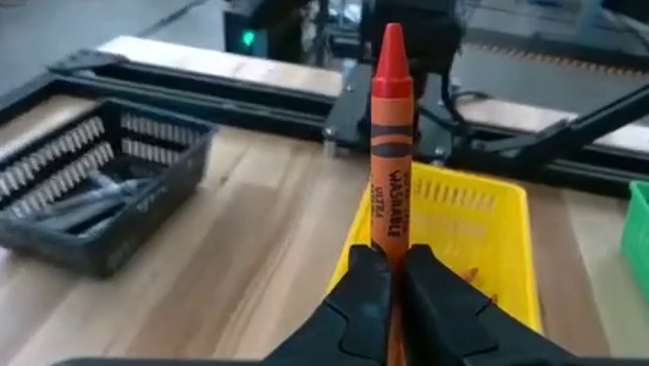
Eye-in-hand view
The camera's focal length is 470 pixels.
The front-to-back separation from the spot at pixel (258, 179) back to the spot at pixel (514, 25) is 11 feet.
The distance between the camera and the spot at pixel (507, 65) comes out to 10 feet.
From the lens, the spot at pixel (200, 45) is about 10 feet away.
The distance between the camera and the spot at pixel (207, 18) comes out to 11 feet.
